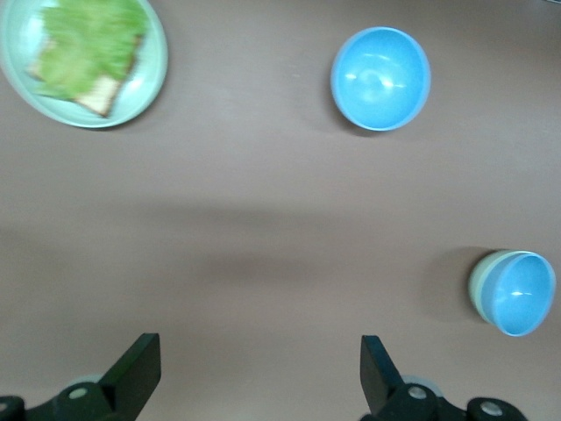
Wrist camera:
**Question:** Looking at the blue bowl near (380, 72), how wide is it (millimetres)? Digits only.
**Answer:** 142

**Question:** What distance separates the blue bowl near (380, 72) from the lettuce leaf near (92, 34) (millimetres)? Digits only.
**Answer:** 394

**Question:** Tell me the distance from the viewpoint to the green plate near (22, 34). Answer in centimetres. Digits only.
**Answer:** 43.7

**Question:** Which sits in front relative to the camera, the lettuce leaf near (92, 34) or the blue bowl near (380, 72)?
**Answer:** lettuce leaf

